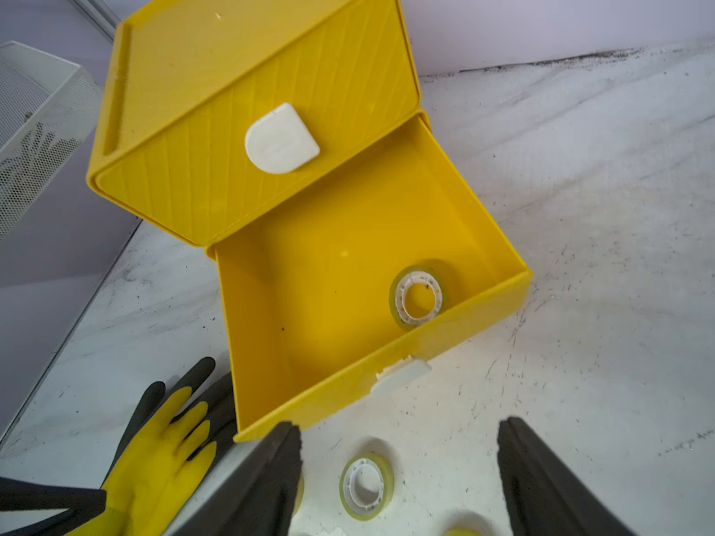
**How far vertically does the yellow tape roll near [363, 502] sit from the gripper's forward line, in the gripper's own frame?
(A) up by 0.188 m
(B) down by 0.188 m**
(B)

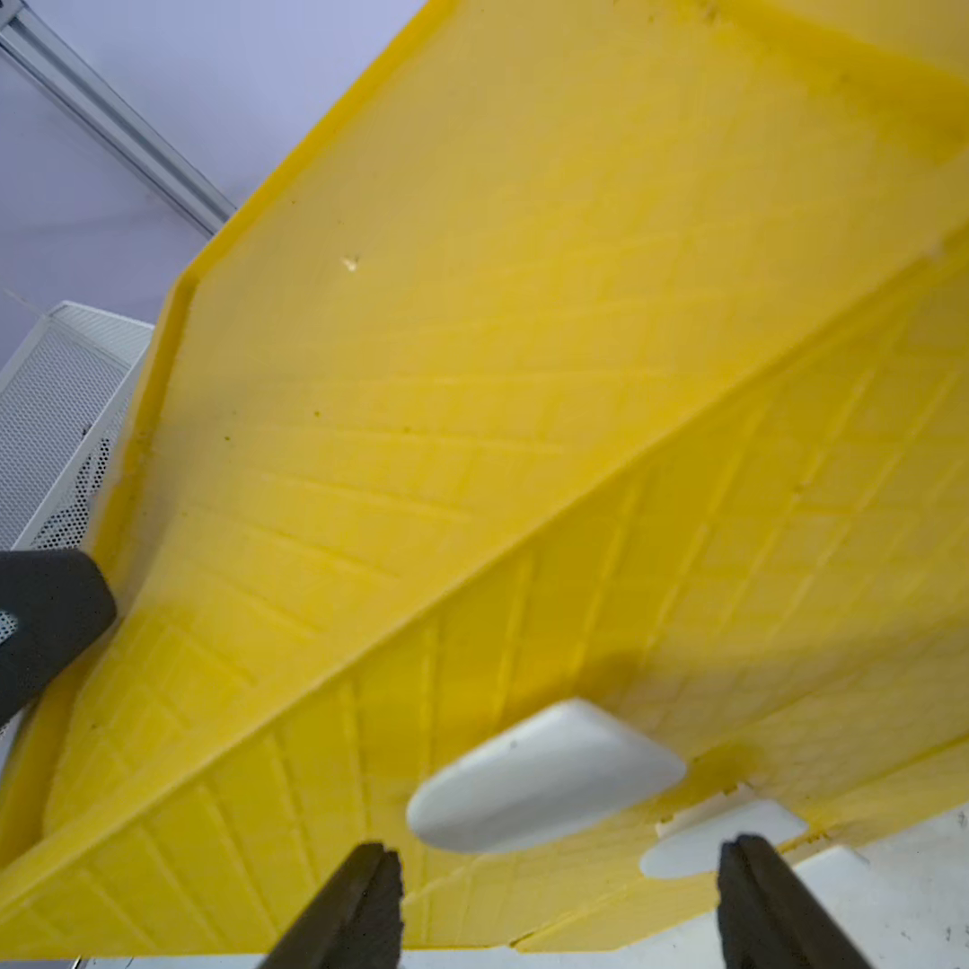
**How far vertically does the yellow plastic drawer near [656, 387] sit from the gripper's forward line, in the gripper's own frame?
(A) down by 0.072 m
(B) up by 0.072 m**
(B)

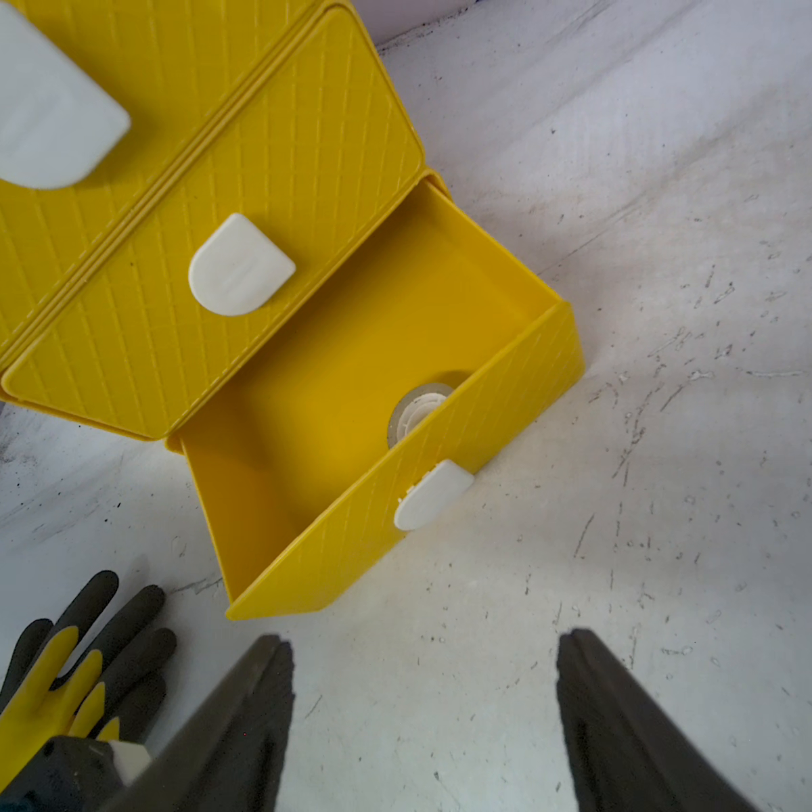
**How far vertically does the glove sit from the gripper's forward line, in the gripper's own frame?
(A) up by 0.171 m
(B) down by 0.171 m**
(B)

